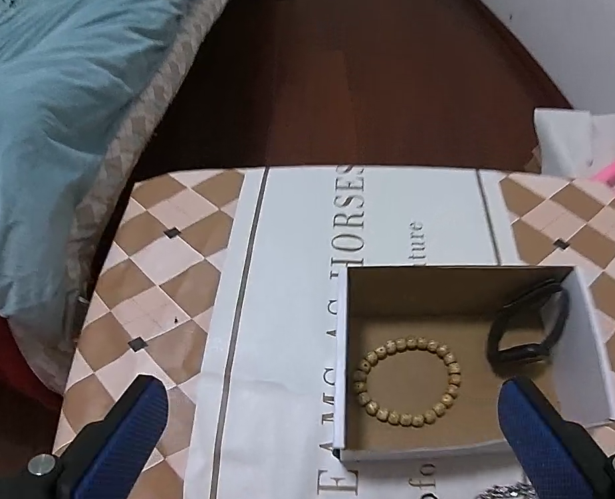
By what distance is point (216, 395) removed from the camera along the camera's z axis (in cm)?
29.6

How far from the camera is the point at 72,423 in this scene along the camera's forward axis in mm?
283

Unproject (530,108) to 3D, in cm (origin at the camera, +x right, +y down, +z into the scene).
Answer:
(78.0, -50.4, 122.5)

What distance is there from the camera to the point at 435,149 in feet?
3.650

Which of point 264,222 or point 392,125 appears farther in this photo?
point 392,125

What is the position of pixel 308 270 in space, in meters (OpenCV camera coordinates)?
(0.001, 0.018, 0.357)

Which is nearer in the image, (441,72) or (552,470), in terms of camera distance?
(552,470)

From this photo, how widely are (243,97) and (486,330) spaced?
1230 millimetres

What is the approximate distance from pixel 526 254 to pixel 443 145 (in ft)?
2.804

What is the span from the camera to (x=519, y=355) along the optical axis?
25.7 cm

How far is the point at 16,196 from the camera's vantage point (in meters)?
0.312

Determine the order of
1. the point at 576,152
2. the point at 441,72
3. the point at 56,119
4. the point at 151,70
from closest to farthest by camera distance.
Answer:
the point at 56,119, the point at 151,70, the point at 576,152, the point at 441,72

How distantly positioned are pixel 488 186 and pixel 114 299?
394 millimetres

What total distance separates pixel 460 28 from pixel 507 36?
24.9 cm

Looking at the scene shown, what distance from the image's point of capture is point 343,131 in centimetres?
117.8

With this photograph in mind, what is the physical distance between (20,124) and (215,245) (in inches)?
9.62

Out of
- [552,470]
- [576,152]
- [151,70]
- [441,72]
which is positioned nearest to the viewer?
[552,470]

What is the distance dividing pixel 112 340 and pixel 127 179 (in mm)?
286

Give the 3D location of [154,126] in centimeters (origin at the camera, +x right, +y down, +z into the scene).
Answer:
(-24.3, -19.4, 59.5)

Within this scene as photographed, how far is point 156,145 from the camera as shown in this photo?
1208 millimetres

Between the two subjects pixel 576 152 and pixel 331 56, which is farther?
pixel 331 56

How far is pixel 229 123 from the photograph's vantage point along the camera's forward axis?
1240 millimetres

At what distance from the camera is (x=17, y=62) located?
0.376m
